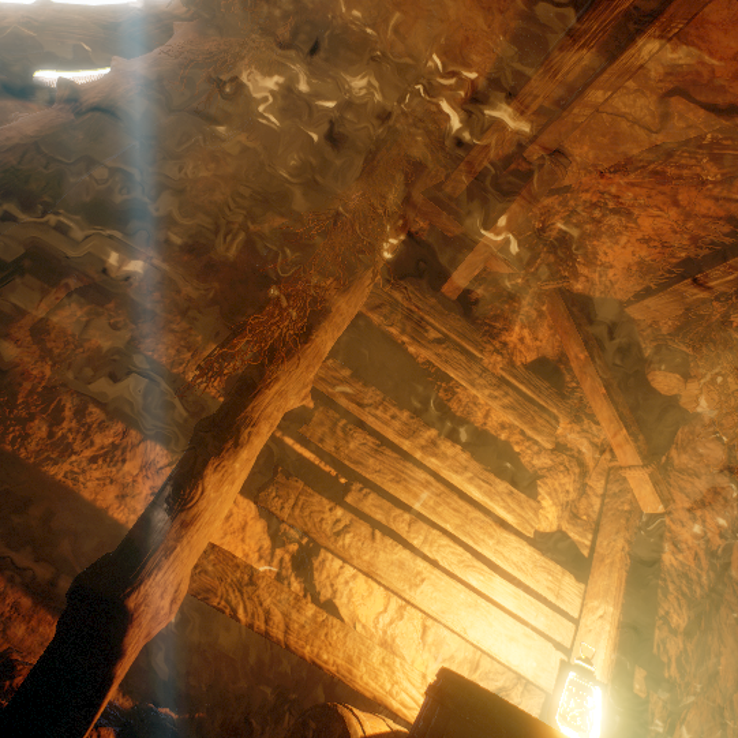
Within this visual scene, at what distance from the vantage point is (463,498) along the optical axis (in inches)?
121

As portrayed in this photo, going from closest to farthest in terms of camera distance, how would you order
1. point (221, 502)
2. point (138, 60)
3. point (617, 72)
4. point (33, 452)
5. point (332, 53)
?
1. point (221, 502)
2. point (33, 452)
3. point (617, 72)
4. point (138, 60)
5. point (332, 53)

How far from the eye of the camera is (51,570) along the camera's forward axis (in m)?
2.39

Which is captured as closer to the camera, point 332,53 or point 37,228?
point 37,228

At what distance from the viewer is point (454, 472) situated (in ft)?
10.2

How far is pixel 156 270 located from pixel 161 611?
2159 millimetres

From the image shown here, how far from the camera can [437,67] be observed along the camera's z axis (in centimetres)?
318

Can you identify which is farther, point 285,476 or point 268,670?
point 268,670

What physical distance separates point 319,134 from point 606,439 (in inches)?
133

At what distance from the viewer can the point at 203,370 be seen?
226 centimetres

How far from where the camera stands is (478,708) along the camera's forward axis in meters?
1.76

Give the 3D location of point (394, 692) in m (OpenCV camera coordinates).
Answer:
(0.14, 1.78, 2.51)

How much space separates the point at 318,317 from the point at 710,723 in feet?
15.2

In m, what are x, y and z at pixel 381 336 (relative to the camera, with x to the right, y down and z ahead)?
(0.10, -0.27, 3.55)

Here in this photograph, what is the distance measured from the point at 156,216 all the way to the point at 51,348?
1141 millimetres

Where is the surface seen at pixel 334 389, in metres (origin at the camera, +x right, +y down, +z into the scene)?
(-0.23, 0.13, 2.91)

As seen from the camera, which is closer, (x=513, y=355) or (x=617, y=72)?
(x=617, y=72)

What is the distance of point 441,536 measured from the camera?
2.93 metres

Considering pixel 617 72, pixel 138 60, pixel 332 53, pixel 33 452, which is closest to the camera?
pixel 33 452

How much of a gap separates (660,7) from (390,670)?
3924 mm

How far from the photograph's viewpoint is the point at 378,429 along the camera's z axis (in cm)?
299

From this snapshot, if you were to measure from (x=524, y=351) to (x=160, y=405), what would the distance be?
2816mm

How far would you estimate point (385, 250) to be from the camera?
10.3 feet
